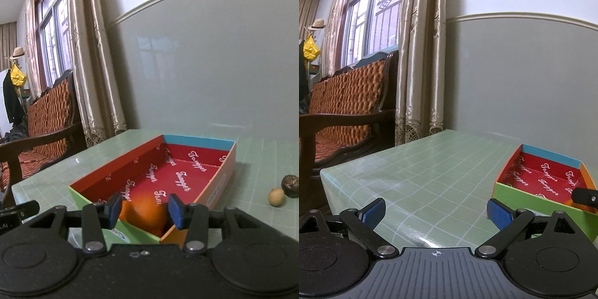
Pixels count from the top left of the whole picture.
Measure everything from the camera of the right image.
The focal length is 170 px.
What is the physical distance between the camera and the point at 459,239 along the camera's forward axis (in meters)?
0.178

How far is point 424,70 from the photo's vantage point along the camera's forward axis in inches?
26.74

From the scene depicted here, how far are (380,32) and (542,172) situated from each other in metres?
1.583

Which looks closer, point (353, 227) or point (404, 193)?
point (353, 227)

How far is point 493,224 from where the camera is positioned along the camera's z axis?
0.682ft

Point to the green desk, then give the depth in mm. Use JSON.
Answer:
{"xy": [414, 165], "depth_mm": 364}

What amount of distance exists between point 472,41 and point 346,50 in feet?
5.236

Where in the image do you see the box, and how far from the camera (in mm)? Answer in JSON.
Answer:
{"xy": [540, 207], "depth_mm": 176}

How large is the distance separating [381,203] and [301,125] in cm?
55.0

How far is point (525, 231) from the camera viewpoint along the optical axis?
7.8cm

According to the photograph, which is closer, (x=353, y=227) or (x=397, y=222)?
(x=353, y=227)

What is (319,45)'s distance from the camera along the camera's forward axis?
1.412m

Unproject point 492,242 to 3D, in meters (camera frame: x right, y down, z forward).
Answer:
(0.019, 0.040, 0.065)

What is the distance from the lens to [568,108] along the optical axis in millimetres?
507

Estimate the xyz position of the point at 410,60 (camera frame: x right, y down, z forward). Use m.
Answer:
(-0.154, -0.374, 0.640)

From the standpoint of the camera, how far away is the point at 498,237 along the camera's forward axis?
6.9cm

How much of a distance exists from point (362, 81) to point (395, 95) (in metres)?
0.270

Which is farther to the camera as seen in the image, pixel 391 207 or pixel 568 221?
pixel 391 207

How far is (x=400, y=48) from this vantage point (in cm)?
64.3
